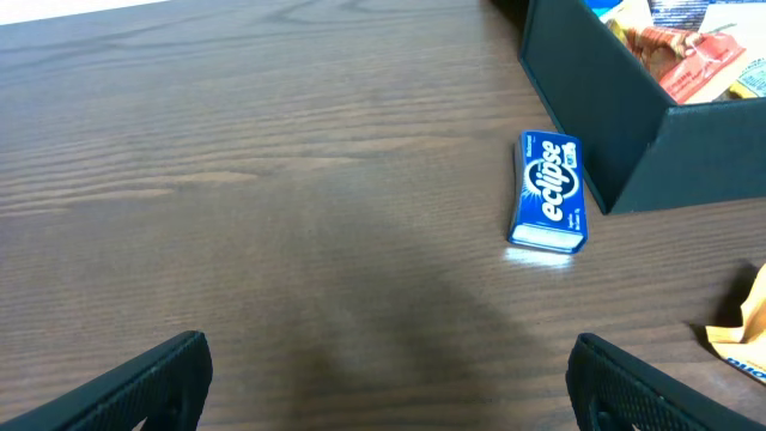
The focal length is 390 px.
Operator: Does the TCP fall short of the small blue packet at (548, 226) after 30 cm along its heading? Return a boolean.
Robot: False
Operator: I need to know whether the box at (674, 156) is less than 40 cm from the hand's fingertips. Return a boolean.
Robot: True
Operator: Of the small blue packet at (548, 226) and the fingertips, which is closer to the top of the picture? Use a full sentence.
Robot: The small blue packet at (548, 226) is closer to the top edge than the fingertips.
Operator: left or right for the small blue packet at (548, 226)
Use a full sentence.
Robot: For alignment with the small blue packet at (548, 226), the direction of travel is right.
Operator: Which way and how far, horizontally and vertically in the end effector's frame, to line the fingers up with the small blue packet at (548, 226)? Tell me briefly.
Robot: It's 8.8 cm right and 2.5 cm down.
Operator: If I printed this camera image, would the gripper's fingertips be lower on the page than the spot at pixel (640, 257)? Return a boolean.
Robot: True.
